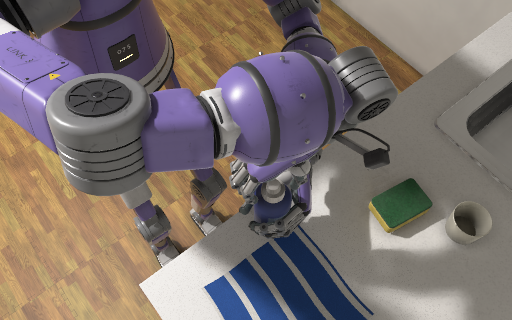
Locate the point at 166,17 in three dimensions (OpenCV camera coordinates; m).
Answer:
(-0.449, -0.715, 2.345)

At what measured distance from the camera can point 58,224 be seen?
181.9 centimetres

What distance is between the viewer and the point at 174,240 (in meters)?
1.788

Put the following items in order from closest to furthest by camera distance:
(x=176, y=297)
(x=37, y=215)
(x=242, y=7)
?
(x=176, y=297)
(x=37, y=215)
(x=242, y=7)

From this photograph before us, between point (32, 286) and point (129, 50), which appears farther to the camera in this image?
point (32, 286)

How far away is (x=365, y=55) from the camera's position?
0.526 metres

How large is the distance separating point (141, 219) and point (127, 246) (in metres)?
0.570

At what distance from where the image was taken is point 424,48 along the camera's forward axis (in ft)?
6.769

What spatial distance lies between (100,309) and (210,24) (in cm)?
141.1

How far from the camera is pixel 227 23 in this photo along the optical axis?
91.53 inches

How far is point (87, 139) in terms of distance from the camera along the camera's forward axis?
0.402m

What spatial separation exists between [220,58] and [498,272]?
5.472 feet

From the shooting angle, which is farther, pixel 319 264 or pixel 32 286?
pixel 32 286

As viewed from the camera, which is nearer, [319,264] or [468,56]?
[319,264]

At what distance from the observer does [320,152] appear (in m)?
0.790

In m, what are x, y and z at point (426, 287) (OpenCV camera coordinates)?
(0.291, 0.218, 0.799)

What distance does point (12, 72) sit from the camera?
464 millimetres

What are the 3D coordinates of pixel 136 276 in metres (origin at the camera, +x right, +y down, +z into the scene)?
(-0.440, 0.429, 1.722)

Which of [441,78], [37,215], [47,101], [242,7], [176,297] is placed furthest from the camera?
[242,7]

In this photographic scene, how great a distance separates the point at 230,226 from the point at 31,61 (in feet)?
1.546

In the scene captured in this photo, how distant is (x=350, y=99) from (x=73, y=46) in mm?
473

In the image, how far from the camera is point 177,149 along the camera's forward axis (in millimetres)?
445

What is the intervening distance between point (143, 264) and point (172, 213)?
0.732 feet
